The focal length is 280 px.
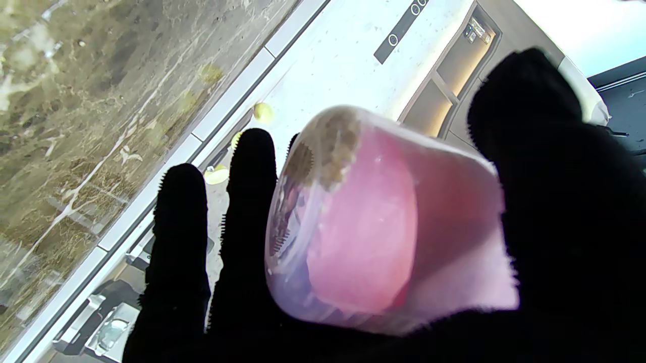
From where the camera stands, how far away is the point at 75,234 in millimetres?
296

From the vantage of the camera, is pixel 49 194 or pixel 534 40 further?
pixel 534 40

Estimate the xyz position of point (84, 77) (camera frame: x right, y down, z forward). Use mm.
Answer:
(-127, -57, 151)

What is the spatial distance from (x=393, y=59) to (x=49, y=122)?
27.78 inches

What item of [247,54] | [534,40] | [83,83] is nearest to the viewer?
[83,83]

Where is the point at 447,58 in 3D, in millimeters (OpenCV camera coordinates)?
(377, -345, 774)

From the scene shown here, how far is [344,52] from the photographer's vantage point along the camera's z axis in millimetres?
644

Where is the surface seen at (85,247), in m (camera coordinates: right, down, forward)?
(-0.301, 0.089, 0.360)

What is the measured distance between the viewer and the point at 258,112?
0.558m

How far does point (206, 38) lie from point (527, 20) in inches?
45.12

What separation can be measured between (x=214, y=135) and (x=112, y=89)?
34.4 cm

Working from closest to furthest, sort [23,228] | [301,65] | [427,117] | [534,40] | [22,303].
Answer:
[23,228], [22,303], [301,65], [427,117], [534,40]

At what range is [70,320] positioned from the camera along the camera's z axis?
0.443 m

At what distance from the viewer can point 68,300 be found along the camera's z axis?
0.442 m

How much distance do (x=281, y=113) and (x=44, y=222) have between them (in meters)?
0.431

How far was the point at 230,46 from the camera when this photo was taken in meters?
0.343

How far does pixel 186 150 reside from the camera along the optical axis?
1.600ft

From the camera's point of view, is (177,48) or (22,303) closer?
(177,48)

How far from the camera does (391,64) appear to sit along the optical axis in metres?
0.696

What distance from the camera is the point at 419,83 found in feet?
2.399

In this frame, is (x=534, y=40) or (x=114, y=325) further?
(x=534, y=40)

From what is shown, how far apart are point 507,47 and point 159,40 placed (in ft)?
3.479

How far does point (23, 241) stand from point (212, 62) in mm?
241
